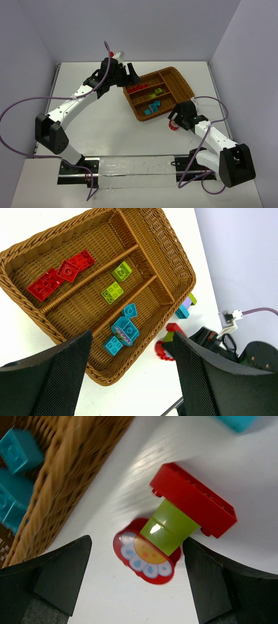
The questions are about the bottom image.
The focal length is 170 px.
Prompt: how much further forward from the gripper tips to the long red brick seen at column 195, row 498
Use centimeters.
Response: 0.5

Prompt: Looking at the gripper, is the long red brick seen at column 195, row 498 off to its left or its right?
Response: right

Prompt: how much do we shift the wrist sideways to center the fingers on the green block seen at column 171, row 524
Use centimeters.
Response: 2.8 right

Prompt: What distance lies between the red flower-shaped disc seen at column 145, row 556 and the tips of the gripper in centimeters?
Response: 1.7

